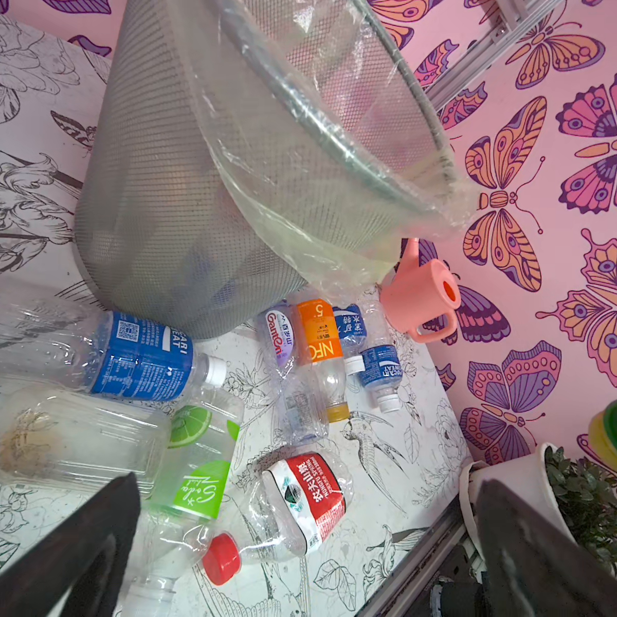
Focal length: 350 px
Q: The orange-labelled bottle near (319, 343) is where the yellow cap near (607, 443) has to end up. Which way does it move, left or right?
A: left
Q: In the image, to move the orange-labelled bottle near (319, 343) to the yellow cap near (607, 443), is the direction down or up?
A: down
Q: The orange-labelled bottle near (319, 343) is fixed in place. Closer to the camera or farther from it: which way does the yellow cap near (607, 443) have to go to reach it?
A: farther
